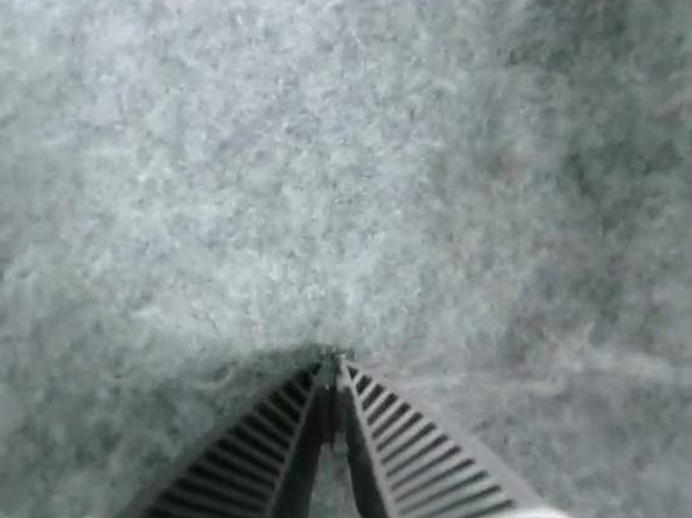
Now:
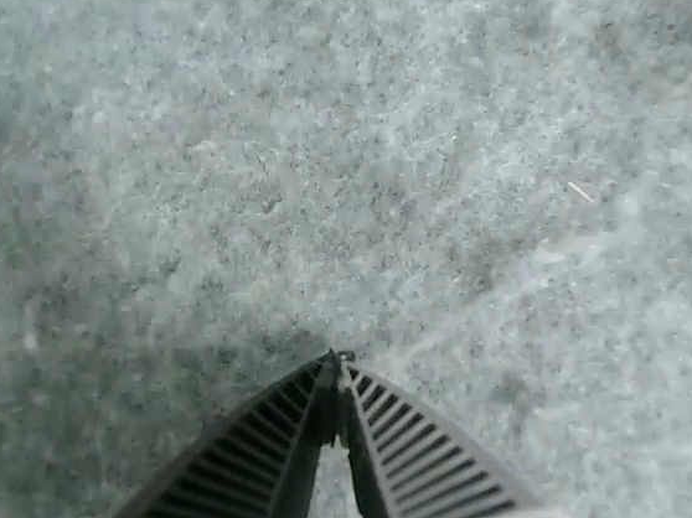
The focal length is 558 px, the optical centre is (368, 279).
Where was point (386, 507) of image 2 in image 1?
on the gripper
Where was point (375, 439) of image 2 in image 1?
on the gripper
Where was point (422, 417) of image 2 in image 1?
on the gripper
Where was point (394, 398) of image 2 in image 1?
on the gripper
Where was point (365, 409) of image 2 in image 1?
on the gripper
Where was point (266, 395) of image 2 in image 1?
on the gripper
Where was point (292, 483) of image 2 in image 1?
on the gripper
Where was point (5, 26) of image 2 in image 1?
out of view
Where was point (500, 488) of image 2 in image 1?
on the gripper
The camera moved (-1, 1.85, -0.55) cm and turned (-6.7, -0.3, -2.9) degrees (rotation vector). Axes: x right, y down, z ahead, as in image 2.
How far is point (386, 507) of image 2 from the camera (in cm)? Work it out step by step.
In image 1: it moves with the camera, so can't triangulate
Depth ≈ 8.2 cm
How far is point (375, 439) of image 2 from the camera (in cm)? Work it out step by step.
In image 1: it moves with the camera, so can't triangulate
Depth ≈ 9.7 cm
